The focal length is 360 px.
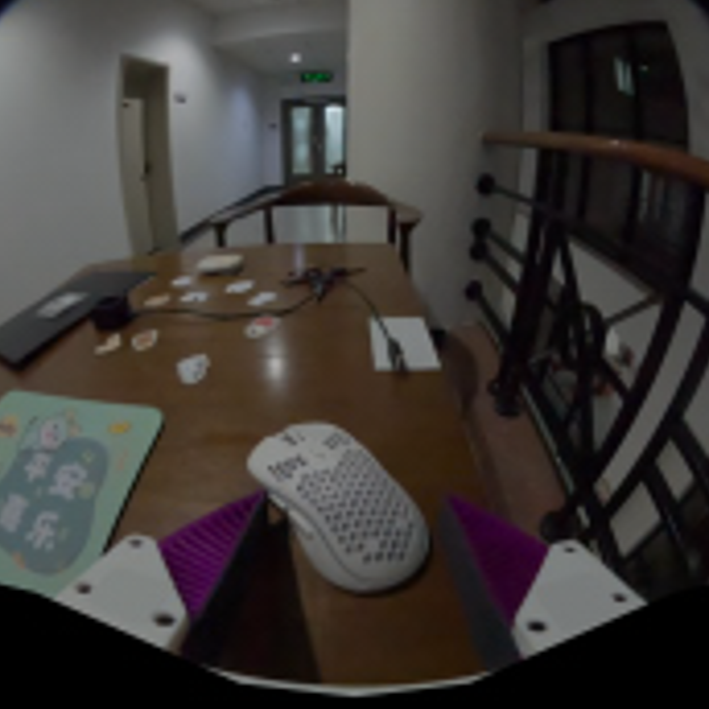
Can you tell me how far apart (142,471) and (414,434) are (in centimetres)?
20.1

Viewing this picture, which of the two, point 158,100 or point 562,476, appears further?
point 158,100

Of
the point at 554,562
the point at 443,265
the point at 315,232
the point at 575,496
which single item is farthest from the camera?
the point at 315,232

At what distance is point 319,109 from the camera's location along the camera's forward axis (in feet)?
17.852

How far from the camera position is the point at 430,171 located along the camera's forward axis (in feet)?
4.304

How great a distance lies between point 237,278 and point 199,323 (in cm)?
14.8

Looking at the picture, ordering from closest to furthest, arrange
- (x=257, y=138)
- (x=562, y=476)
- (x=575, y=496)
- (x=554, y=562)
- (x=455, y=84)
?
1. (x=554, y=562)
2. (x=575, y=496)
3. (x=562, y=476)
4. (x=455, y=84)
5. (x=257, y=138)

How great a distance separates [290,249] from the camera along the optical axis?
0.651 metres

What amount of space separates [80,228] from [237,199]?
11.927 feet

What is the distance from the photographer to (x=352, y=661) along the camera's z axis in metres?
0.122

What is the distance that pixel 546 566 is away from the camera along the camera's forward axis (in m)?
0.084

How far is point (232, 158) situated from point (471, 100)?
462.6cm

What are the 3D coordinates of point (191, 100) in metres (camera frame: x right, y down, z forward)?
(-1.843, -2.917, 3.000)

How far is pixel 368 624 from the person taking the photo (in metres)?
0.140

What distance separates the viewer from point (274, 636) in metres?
0.132

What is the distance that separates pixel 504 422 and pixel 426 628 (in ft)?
3.748

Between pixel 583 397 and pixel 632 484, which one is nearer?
pixel 632 484

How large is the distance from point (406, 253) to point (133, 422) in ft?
2.726

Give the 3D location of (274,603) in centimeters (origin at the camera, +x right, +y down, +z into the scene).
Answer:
(-4.1, 12.6, 14.8)

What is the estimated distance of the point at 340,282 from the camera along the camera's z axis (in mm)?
504

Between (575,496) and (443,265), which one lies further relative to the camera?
(443,265)

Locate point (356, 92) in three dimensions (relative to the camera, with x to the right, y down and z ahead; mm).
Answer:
(9, -1212, 1339)

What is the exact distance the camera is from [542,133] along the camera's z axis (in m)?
0.748
